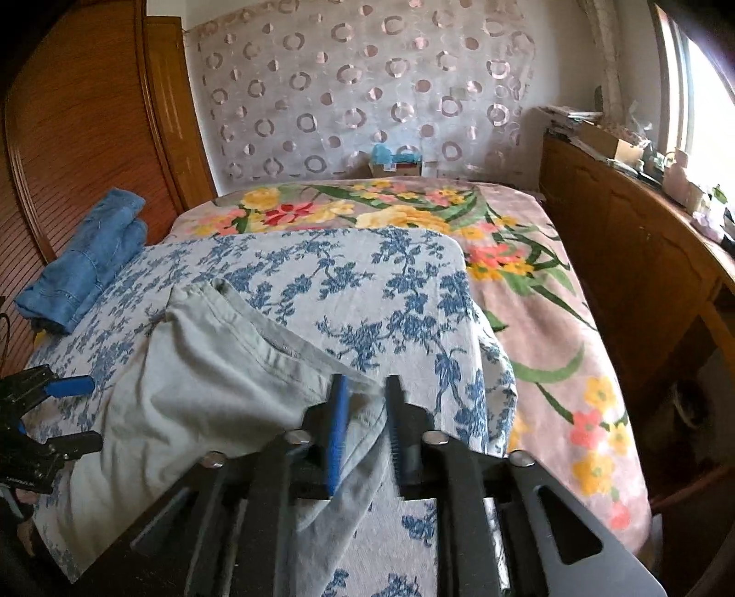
Is point (212, 171) at less than 100 in from the camera? yes
What's the range from the camera to point (549, 162)? Give it in inches. Just the number. 52.5
Range to point (361, 220)? Give it in inches. Just the number. 35.5
Need the farther of point (565, 331) and point (150, 240) from the camera. point (150, 240)
point (228, 207) further from lens than point (212, 188) no
Taking depth into account, what's the distance between point (565, 331) and point (212, 171)? Give it in inches. Just the number. 94.2
What's the 3D distance point (150, 240) to point (228, 207)? Give it in inches. Just the number. 14.1
